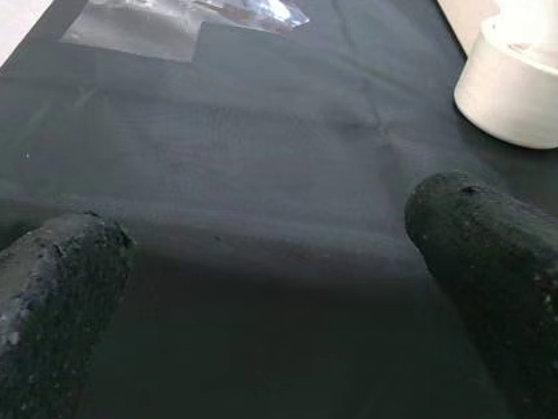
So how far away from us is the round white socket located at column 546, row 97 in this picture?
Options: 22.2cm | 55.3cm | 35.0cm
22.2cm
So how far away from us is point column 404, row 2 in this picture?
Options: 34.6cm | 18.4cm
34.6cm
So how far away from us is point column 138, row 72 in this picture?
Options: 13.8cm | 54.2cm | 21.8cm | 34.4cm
21.8cm
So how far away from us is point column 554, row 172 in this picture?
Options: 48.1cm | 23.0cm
23.0cm
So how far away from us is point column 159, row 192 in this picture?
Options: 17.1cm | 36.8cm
17.1cm
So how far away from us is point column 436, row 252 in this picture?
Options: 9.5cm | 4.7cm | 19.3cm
9.5cm
